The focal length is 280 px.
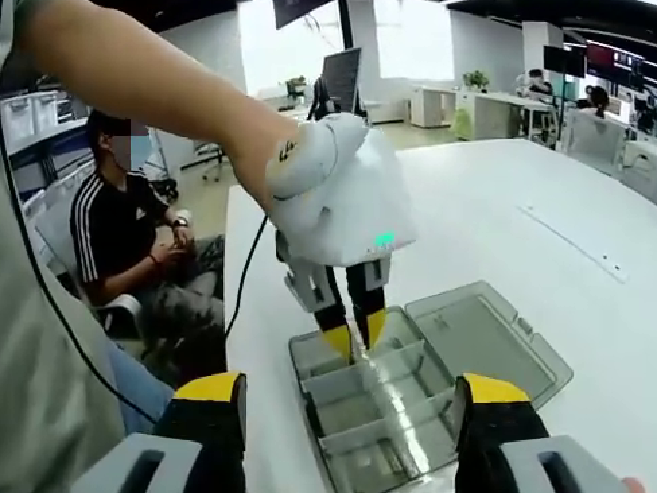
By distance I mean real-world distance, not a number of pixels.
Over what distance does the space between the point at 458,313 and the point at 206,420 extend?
280mm

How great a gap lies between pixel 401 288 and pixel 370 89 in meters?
4.58

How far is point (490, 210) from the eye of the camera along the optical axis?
498mm

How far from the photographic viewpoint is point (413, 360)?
0.24 meters

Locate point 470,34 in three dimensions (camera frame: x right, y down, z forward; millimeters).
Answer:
(2527, -3907, 3615)

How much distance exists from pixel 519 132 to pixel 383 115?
2255 mm

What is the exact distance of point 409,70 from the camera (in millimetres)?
3952

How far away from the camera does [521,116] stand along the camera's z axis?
121.03 inches

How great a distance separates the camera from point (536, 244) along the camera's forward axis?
1.278 ft

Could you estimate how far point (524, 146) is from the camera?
0.91 meters

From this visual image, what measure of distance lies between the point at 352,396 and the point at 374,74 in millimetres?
4764

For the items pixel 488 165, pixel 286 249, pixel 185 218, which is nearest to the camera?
pixel 286 249

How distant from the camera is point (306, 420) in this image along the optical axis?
22.9cm

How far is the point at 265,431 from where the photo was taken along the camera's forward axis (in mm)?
221

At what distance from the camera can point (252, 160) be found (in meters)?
0.18

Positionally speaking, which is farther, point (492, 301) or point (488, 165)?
point (488, 165)

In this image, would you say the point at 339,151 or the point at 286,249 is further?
the point at 286,249

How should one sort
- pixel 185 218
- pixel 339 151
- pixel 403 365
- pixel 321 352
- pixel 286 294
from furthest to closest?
pixel 185 218 > pixel 286 294 > pixel 321 352 > pixel 403 365 > pixel 339 151

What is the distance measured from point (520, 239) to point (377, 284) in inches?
13.51

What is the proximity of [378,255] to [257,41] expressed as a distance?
172.56 inches

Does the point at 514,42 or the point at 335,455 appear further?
the point at 514,42

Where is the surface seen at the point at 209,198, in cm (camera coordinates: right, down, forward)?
(-130.8, -52.5, 289.4)

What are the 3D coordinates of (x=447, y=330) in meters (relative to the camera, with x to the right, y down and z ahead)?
(0.123, 0.087, 0.267)
